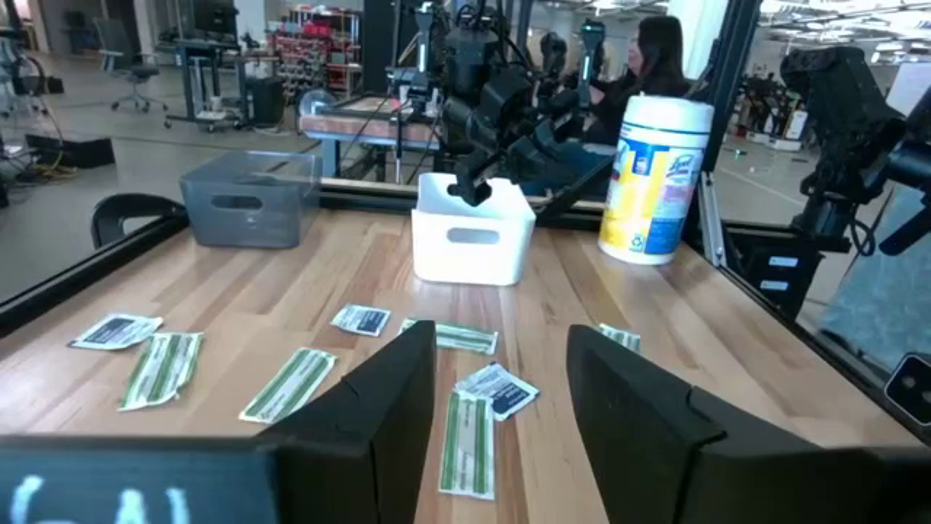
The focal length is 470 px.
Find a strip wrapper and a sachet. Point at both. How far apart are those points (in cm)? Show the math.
Strip wrapper: at (469, 435), depth ~ 32.4 cm
Sachet: at (495, 392), depth ~ 37.0 cm
Difference across the image ~ 2.7 cm
Depth difference = 37.0 - 32.4 = 4.6 cm
Straight-line distance = sqrt(difference across the image**2 + depth difference**2) = sqrt(2.7**2 + 4.6**2) = 5.3 cm
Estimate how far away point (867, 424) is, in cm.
37.1
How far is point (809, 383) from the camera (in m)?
0.418
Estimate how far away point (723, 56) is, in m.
0.686
